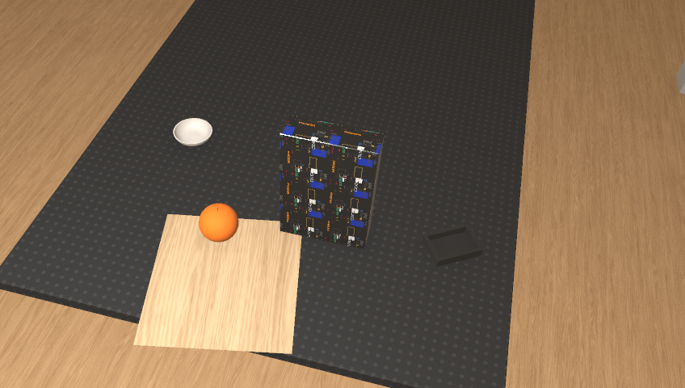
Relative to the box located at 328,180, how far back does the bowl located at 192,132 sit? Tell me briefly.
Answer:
Relative to the box located at 328,180, the bowl located at 192,132 is further back by 0.32m.
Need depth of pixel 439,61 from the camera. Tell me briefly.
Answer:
In this image, the depth of pixel 439,61 is roughly 1.85m.
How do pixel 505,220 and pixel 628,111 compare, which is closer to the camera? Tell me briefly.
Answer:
The nearer to the camera, of pixel 505,220 and pixel 628,111, is pixel 505,220.
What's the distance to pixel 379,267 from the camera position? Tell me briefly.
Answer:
Pixel 379,267 lies at roughly 1.36m from the camera.
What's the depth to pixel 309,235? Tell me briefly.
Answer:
Along the camera's viewing axis, pixel 309,235 is 1.39m out.
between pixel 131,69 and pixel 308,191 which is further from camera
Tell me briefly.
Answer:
Looking at pixel 131,69 and pixel 308,191, the one further back is pixel 131,69.
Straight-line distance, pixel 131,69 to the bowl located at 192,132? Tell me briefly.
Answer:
Between pixel 131,69 and the bowl located at 192,132, the distance is 1.41m.
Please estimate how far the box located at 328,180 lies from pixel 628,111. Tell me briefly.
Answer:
Measured in 3D, the distance from the box located at 328,180 to pixel 628,111 is 2.06m.
